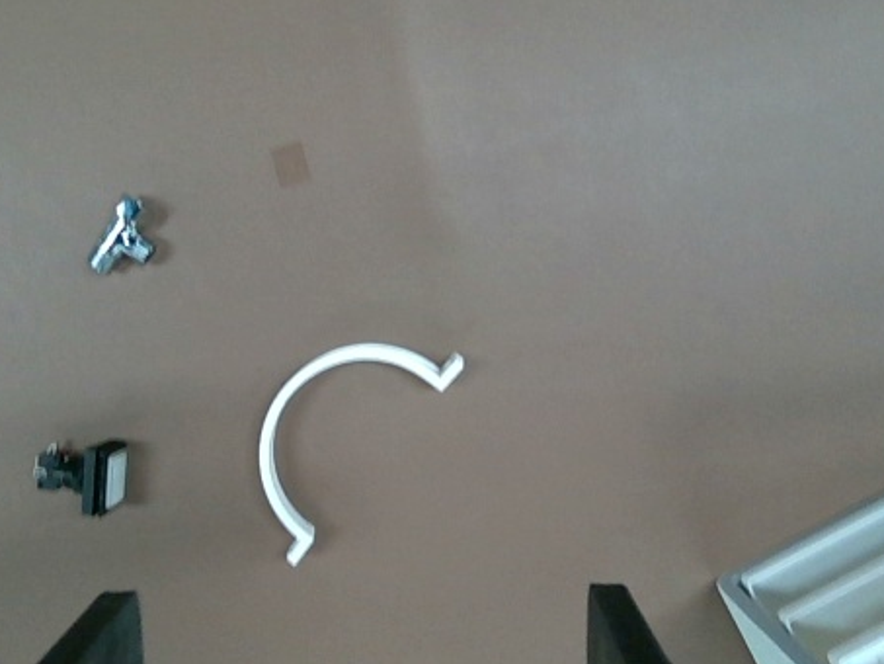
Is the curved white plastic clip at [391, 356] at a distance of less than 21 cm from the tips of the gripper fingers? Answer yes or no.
No.
